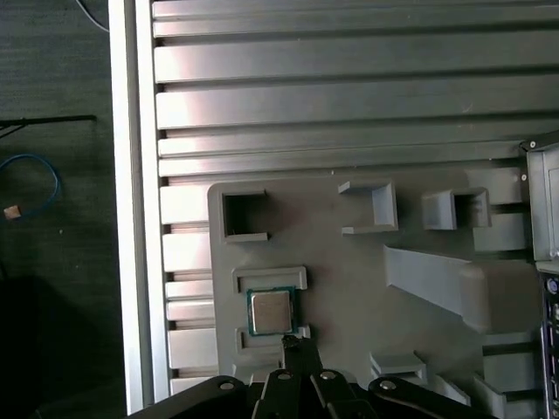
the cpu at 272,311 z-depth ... 26.6 centimetres.
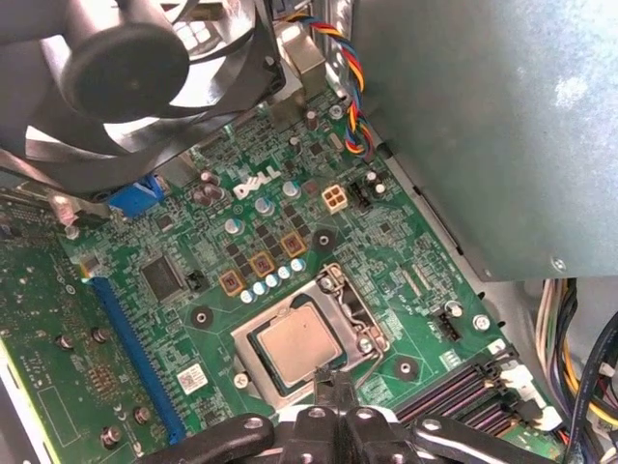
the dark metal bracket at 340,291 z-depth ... 19.4 centimetres.
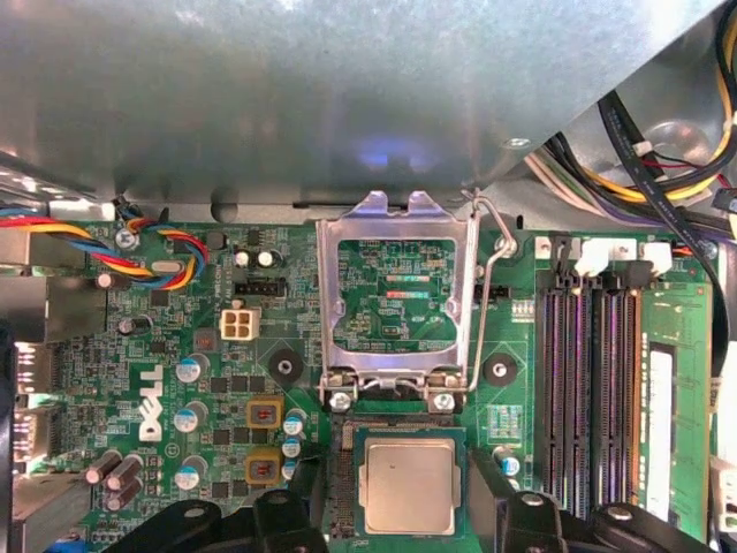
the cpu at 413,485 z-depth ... 15.1 centimetres.
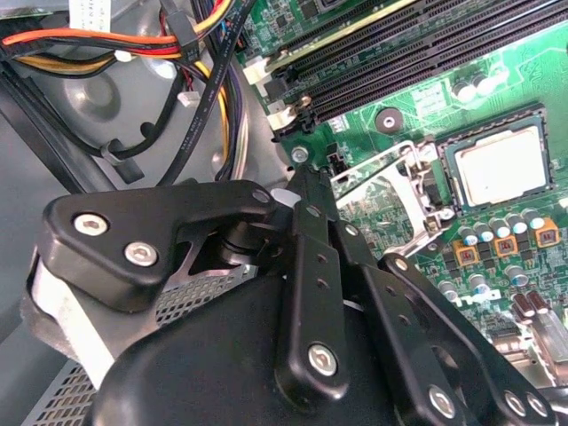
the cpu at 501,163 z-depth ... 15.3 centimetres.
